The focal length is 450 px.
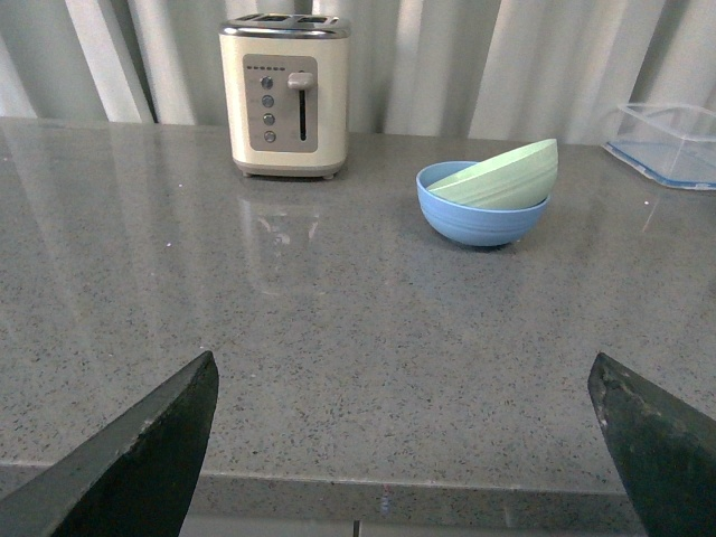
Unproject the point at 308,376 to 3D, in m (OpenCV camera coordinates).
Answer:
(-0.033, 0.067, 0.296)

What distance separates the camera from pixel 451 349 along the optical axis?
0.323 metres

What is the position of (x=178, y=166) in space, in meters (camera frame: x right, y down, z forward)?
(-0.259, -0.158, 0.642)

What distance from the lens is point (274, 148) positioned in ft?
1.800

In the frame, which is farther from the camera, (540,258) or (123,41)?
(123,41)

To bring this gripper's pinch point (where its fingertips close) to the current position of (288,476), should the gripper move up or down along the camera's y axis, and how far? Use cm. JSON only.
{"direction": "down", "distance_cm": 8.5}

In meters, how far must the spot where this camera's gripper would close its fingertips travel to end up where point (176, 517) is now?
0.053

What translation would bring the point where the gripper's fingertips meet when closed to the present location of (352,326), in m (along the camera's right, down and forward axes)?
(-0.013, 0.017, 0.241)

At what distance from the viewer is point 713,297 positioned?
0.394 meters

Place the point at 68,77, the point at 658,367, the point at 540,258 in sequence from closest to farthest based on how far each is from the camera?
the point at 658,367 → the point at 540,258 → the point at 68,77

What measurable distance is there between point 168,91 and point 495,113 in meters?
0.574

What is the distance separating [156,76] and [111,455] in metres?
0.845

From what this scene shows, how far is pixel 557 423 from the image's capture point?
27.0 cm

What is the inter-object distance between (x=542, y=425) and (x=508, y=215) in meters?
0.193

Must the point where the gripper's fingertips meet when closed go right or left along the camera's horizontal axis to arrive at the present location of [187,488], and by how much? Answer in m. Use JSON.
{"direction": "left", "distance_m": 0.042}

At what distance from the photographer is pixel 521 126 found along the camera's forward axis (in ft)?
2.645

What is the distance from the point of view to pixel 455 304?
14.59 inches

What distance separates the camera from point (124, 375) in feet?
0.958

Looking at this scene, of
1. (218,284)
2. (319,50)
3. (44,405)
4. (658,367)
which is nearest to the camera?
(44,405)

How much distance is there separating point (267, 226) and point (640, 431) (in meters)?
0.434

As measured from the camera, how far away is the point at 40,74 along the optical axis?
78.8cm

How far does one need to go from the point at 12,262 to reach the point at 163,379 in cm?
23.8

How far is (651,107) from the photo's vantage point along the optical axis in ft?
2.500

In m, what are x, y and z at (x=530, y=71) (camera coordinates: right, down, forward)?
(0.293, -0.347, 0.751)

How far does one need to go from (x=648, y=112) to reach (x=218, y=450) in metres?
0.866

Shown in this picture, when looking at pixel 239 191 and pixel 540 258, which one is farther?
pixel 239 191

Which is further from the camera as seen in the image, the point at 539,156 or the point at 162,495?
the point at 539,156
